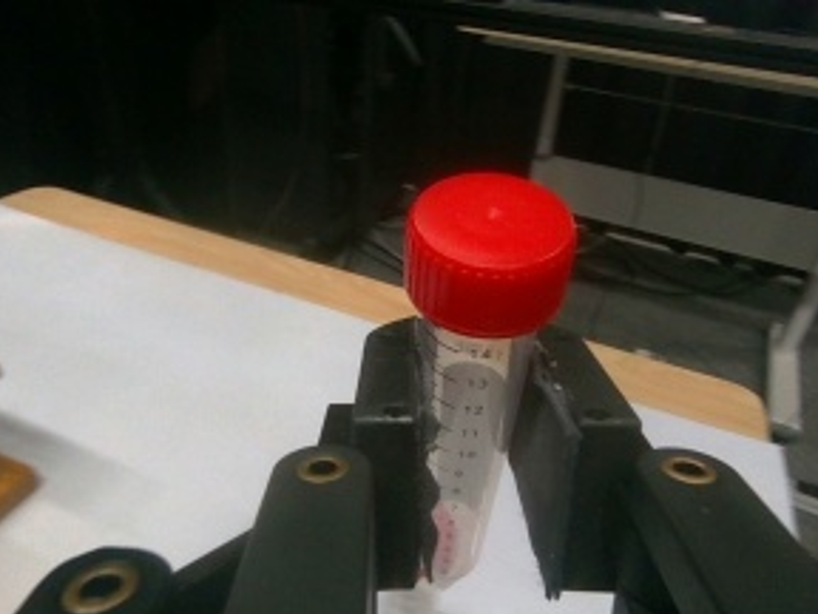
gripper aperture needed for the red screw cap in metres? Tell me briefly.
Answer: 0.017 m
